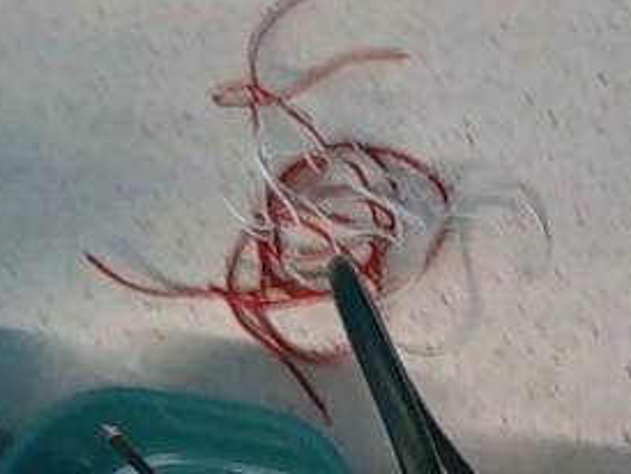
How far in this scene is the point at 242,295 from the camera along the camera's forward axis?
0.485m

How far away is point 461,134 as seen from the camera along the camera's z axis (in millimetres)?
489

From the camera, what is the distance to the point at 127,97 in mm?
574

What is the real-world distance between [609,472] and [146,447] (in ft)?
0.709

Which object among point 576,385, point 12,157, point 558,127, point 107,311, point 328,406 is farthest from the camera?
point 12,157

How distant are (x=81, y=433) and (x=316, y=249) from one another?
146 mm

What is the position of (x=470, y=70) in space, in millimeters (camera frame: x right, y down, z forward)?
(89, -95, 507)

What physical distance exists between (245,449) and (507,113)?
0.732ft

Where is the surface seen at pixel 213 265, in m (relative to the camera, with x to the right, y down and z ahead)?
(-0.053, 0.015, 0.500)

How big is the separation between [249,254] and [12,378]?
0.465ft

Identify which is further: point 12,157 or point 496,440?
point 12,157

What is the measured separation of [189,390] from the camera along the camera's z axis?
47.1cm

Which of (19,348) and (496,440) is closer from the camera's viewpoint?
(496,440)

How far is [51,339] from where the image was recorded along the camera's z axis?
1.676 feet

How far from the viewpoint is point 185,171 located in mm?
535

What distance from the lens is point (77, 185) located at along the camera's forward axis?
21.85 inches

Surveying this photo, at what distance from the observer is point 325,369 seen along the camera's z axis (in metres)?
0.453
